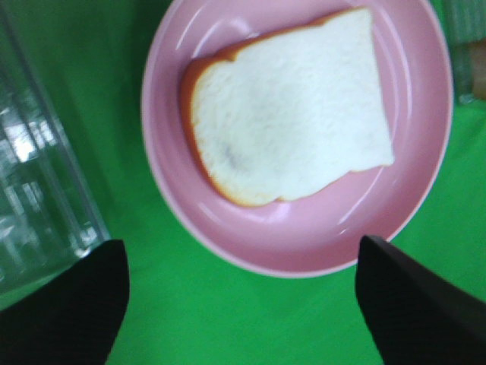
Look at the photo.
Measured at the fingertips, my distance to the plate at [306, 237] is 15 centimeters.
